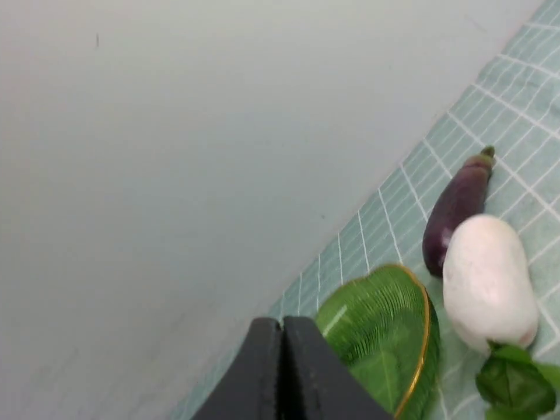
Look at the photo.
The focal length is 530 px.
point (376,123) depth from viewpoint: 0.74 m.
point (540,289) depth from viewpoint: 0.37 m.
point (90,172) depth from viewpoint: 0.77 m.
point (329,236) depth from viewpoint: 0.83 m.
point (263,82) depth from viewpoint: 0.71 m.
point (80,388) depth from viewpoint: 0.97 m.
